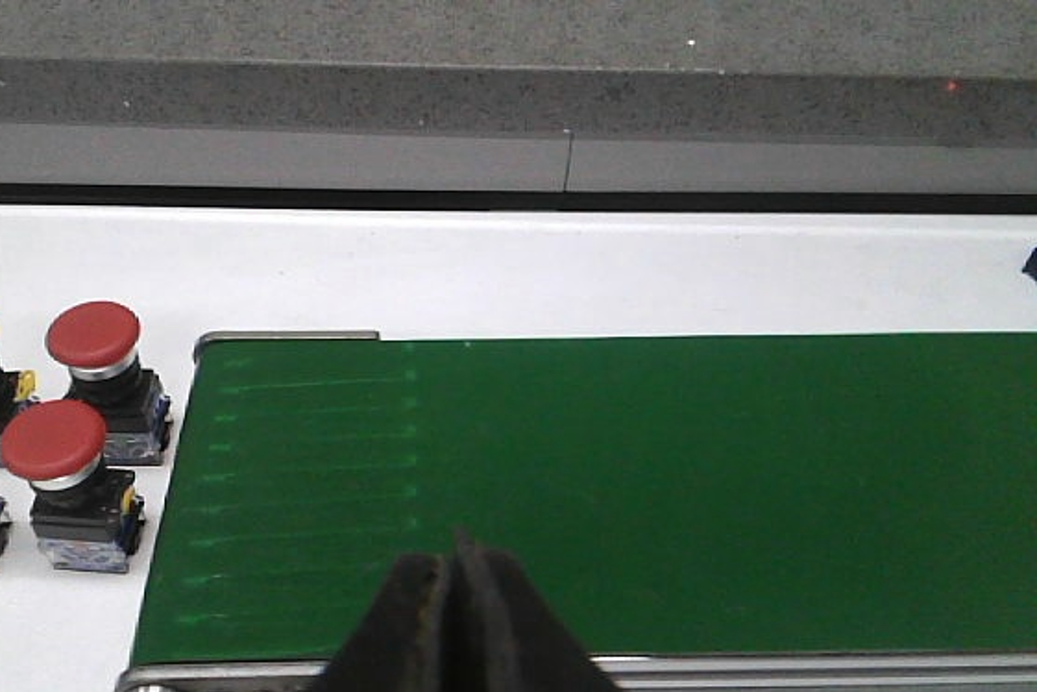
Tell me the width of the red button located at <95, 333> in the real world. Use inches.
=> Somewhere near 1.5 inches.
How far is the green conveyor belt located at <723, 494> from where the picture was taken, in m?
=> Around 0.338 metres.
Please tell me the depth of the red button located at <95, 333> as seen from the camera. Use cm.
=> About 38.2 centimetres.
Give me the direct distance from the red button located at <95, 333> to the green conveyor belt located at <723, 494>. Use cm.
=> About 26.2 centimetres, straight-line.
